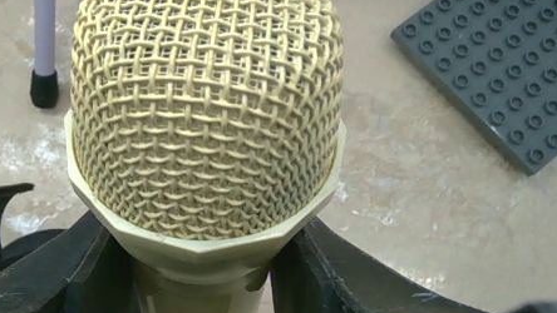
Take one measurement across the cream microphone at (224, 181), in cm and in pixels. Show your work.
Actual size ≈ 4.4 cm
Endpoints: (72, 181), (336, 181)
Size in the image = 336 - 72 = 264 px
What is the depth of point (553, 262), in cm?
33.6
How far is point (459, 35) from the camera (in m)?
0.36
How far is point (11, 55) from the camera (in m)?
0.41
